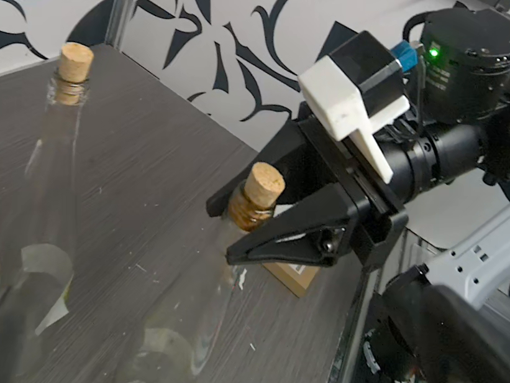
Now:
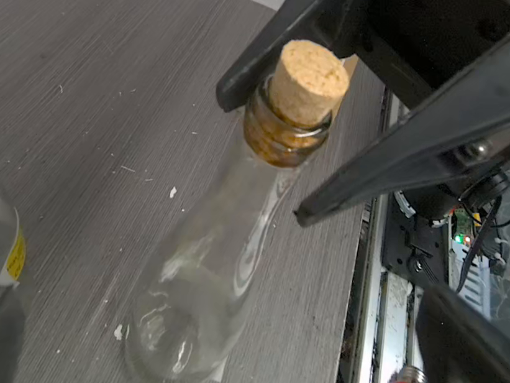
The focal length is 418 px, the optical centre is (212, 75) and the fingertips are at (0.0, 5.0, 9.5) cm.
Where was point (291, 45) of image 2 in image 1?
[257, 164]
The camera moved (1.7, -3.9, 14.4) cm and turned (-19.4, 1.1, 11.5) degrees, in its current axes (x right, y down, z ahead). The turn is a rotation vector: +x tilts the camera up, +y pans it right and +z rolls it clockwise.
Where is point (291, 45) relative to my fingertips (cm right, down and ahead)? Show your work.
Same point in image 1: (257, 164)
Lens distortion: small, but non-square pixels can throw off triangulation
Estimated depth ~ 13.4 cm
Right of the camera = (x - centre x) * depth / focal length = (291 - 212) * 13.4 / 418 = 2.5 cm
Down from the camera = (y - centre y) * depth / focal length = (45 - 75) * 13.4 / 418 = -1.0 cm
From the fingertips = (right, down, depth) - fingertips = (2.5, -1.0, 13.4) - (0.0, 5.0, 9.5) = (2.5, -6.0, 3.9) cm
Between the fingers? no
